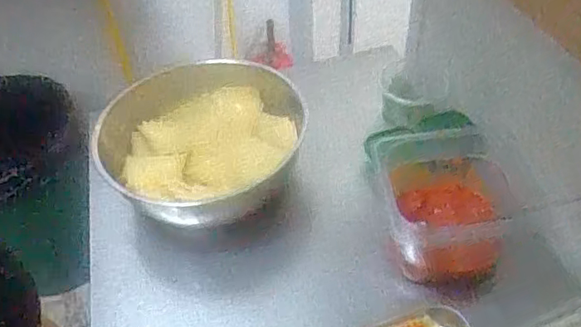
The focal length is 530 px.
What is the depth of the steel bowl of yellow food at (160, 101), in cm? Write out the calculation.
Endpoints: (90, 142), (301, 142)
Actual size ≈ 32.3 cm
Size in pixels = 301 - 90 = 211 px
Distance from the camera = focal length × actual size / size in pixels = 530 × 32.3 / 211 = 81.1 cm
